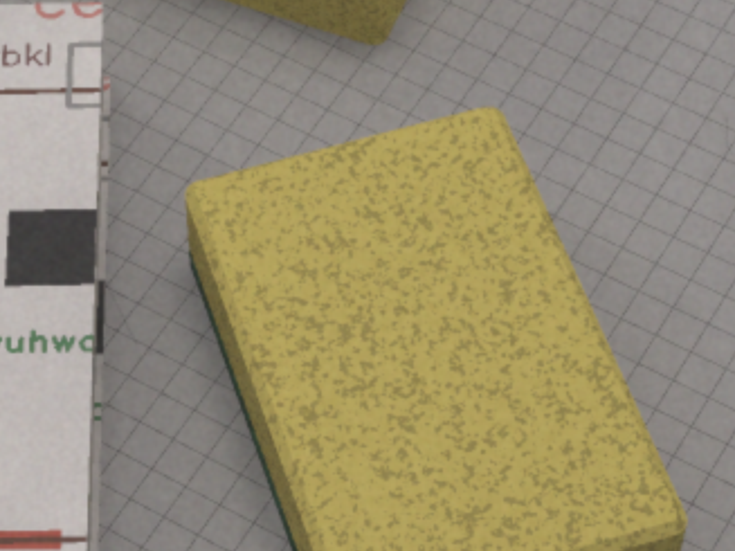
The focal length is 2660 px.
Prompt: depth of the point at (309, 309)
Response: The point at (309, 309) sits about 52.2 cm away.

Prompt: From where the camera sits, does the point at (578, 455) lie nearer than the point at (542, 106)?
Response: Yep

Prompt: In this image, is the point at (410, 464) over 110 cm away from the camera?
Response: Nope

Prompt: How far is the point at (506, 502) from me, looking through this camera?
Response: It's roughly 49.8 cm from the lens.

